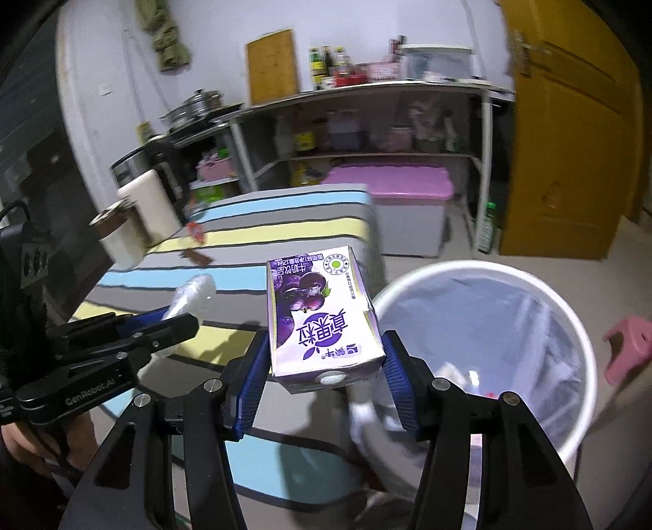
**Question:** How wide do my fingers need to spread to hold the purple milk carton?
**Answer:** 2 inches

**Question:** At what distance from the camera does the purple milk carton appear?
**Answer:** 4 inches

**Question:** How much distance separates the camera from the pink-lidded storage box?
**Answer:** 34 inches

